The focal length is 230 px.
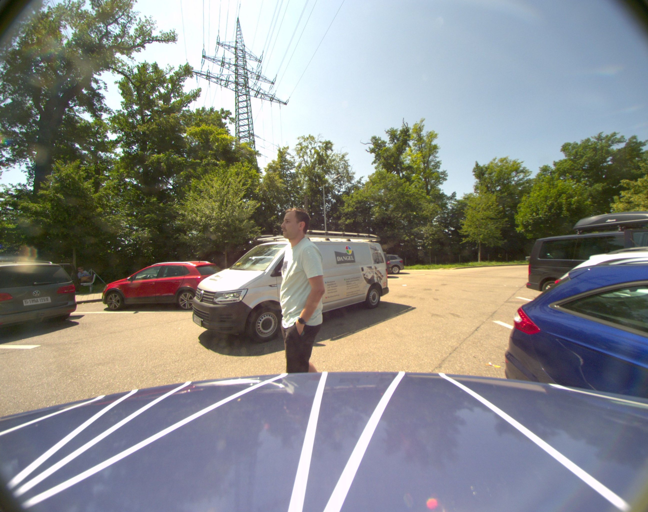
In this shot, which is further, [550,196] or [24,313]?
[550,196]

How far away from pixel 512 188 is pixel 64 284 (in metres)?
52.0

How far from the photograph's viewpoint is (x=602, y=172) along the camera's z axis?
148ft

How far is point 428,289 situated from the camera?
1041 centimetres

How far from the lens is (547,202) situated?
80.5 ft

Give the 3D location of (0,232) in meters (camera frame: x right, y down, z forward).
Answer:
(-21.94, -1.76, 15.39)

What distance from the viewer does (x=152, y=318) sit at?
660 cm

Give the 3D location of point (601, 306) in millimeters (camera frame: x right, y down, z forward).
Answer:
(1730, 299, 1427)

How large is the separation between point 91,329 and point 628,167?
252 feet

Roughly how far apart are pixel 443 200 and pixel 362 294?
3438 centimetres

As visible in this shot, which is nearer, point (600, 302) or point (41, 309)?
point (600, 302)

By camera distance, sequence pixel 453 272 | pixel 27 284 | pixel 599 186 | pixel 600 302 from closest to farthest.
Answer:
pixel 600 302 → pixel 27 284 → pixel 453 272 → pixel 599 186

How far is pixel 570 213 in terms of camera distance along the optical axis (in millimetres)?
23265

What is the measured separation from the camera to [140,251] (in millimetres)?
19088

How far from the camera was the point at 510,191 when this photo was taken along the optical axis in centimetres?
3782

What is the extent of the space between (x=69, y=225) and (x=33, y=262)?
894cm

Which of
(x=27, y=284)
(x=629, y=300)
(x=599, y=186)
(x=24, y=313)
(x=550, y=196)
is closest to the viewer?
(x=629, y=300)

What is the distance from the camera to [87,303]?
855 cm

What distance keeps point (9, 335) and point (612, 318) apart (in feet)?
33.4

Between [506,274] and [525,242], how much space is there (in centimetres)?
2989

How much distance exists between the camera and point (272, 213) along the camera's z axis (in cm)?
2465

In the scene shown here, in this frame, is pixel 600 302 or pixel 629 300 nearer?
pixel 629 300

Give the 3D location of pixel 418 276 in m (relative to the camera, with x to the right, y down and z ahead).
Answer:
(6.45, 1.27, 15.79)
